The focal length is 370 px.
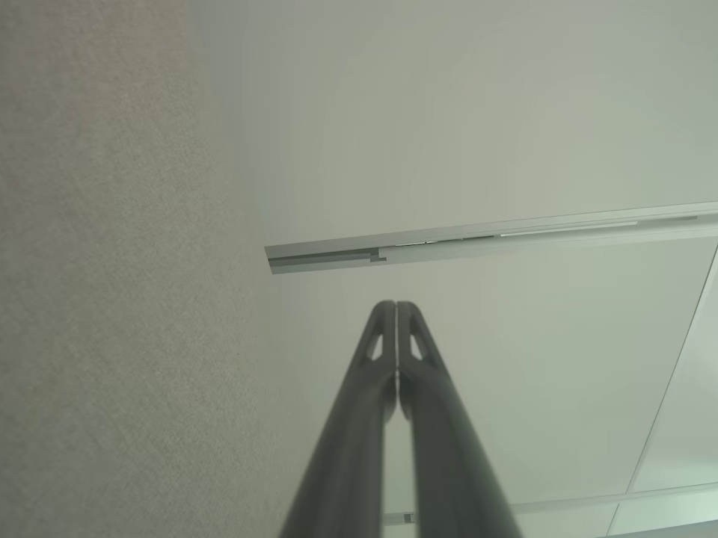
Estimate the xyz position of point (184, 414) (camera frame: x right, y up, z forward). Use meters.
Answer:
(-0.108, -0.091, 0.236)

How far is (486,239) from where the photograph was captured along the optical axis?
0.760 meters

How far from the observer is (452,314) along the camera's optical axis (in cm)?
82.9

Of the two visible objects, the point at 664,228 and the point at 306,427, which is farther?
the point at 664,228

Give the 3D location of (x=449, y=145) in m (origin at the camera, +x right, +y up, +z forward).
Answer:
(0.169, 0.231, 0.675)

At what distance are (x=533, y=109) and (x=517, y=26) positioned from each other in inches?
5.33

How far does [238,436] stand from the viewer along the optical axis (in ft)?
0.968

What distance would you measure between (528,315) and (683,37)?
1.949 ft

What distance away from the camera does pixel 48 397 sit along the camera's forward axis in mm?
159

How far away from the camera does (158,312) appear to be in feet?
0.749

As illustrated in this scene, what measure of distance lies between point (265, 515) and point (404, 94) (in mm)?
637

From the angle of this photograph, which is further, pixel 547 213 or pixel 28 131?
pixel 547 213

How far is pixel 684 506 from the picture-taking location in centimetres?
103.6

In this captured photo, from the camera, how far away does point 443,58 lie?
0.616m

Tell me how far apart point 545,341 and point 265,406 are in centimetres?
73.2

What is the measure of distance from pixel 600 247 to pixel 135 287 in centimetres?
82.7

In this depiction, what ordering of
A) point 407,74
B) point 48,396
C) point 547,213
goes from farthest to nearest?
point 547,213, point 407,74, point 48,396

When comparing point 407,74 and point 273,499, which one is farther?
point 407,74

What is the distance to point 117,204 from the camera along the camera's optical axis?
20.9cm

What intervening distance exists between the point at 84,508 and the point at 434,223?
67.0 centimetres

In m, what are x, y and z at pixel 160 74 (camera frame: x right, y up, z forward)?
(-0.132, 0.131, 0.262)

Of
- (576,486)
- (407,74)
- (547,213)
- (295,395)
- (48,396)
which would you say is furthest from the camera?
(576,486)

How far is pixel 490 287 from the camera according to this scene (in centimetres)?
79.7
